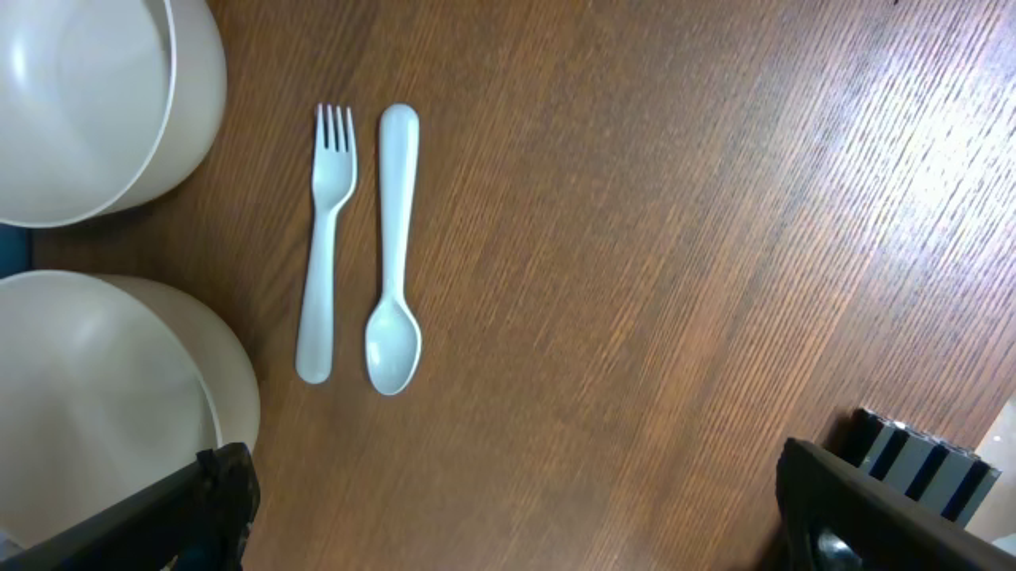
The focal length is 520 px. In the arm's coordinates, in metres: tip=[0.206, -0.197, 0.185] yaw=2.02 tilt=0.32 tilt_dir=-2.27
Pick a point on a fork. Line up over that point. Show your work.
Fork: at (334, 181)
Spot straight below the gripper: (552, 297)
Error right in the image ≈ -0.123 m
Error up in the image ≈ 0.064 m
Image right, in the arm's axes = (cos(yaw), sin(yaw)) = (cos(2.02), sin(2.02)) = (-0.434, 0.901)
Image up, in the arm's axes = (-sin(yaw), cos(yaw)) = (-0.901, -0.434)
Move = error right * image right + error up * image up = -0.123 * (-0.434, 0.901) + 0.064 * (-0.901, -0.434) = (-0.004, -0.139) m
Target = tip + move = (0.206, -0.197) + (-0.004, -0.139) = (0.202, -0.336) m
Distance to move = sqrt((-0.004)^2 + (-0.139)^2) = 0.139 m
Lined up to begin with (within 0.02 m)? 0.139 >= 0.02, so no
